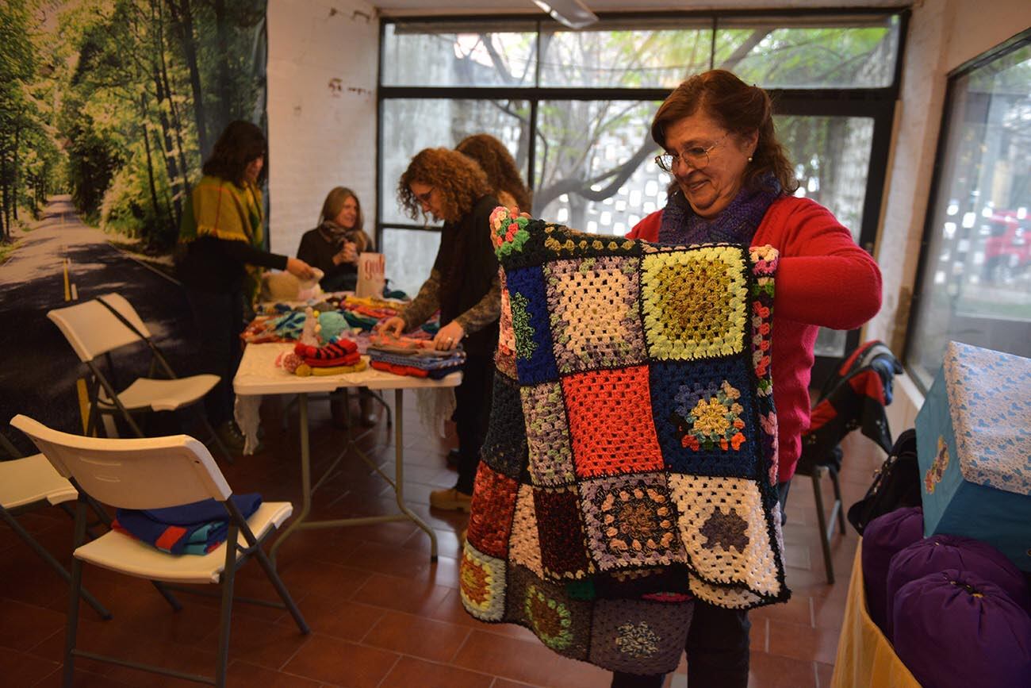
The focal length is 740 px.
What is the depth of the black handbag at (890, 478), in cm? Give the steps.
Edge pixels: (915, 431), (851, 524)
Real size ≈ 25.9 cm
Apparent size = √((915 - 851)² + (524 - 431)²) = 113 px
Depth = focal length · real size / apparent size = 740 · 25.9 / 113 = 169.6 cm
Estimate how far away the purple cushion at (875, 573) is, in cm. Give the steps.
Edge pixels: (919, 506), (875, 623)
Real size ≈ 24.4 cm
Apparent size = √((919 - 875)² + (623 - 506)²) = 125 px
Depth = focal length · real size / apparent size = 740 · 24.4 / 125 = 144.4 cm
